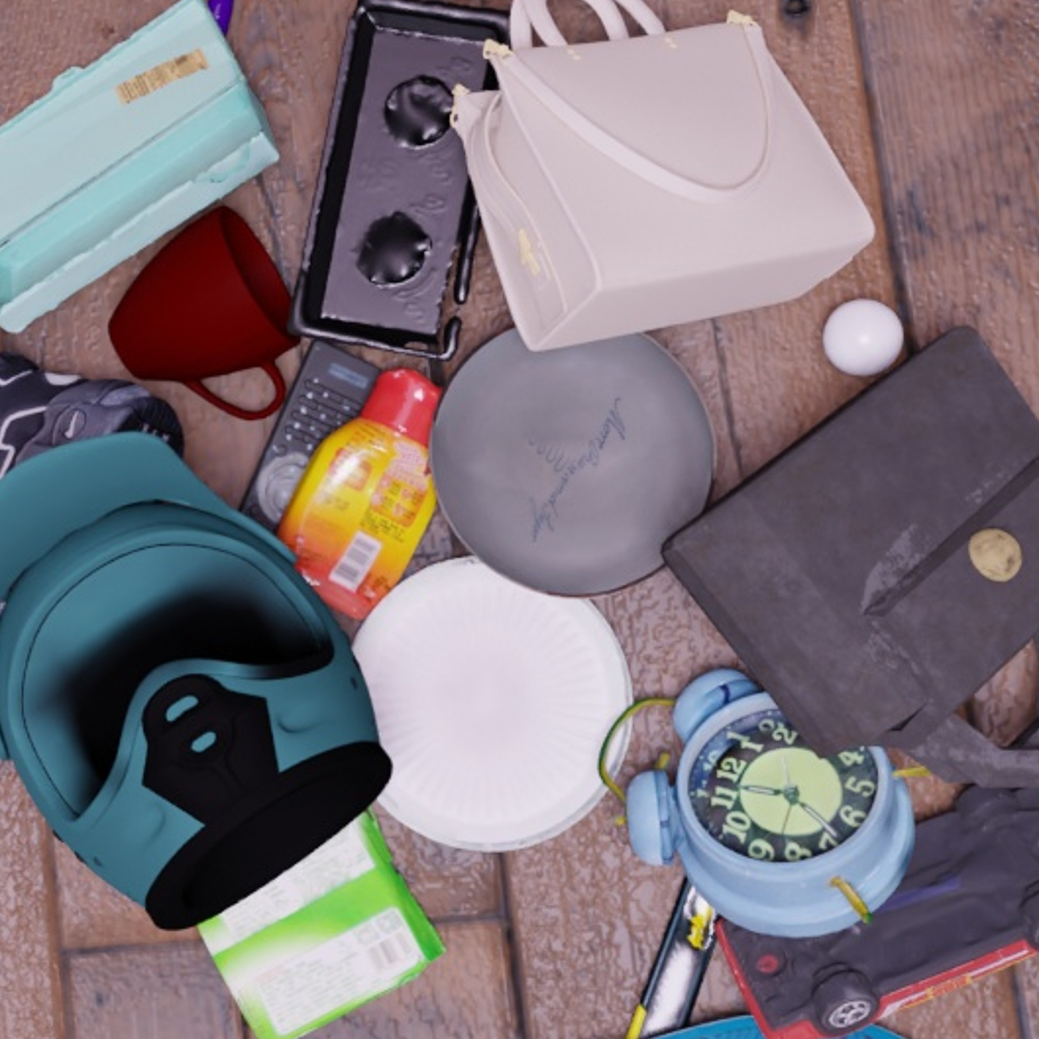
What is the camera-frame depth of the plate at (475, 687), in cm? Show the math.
Edges: (477, 559), (477, 852)
Real size across the line of sight ≈ 15.8 cm
Size in the image = 852 - 559 = 293 px
Focal length ≈ 1800 px
Depth = focal length × real size / size in the image = 1800 × 15.8 / 293 = 97.1 cm
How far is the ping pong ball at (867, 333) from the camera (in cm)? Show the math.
Edges: (821, 338), (904, 338)
Real size across the line of sight ≈ 4.4 cm
Size in the image = 904 - 821 = 83 px
Depth = focal length × real size / size in the image = 1800 × 4.4 / 83 = 95.4 cm
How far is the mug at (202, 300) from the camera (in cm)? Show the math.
Edges: (222, 205), (221, 411)
Real size across the line of sight ≈ 11.4 cm
Size in the image = √((222 - 221)² + (411 - 205)²) = 206 px
Depth = focal length × real size / size in the image = 1800 × 11.4 / 206 = 99.6 cm
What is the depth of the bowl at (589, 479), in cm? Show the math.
Edges: (431, 463), (714, 463)
Real size across the line of sight ≈ 15.0 cm
Size in the image = 714 - 431 = 283 px
Depth = focal length × real size / size in the image = 1800 × 15.0 / 283 = 95.4 cm
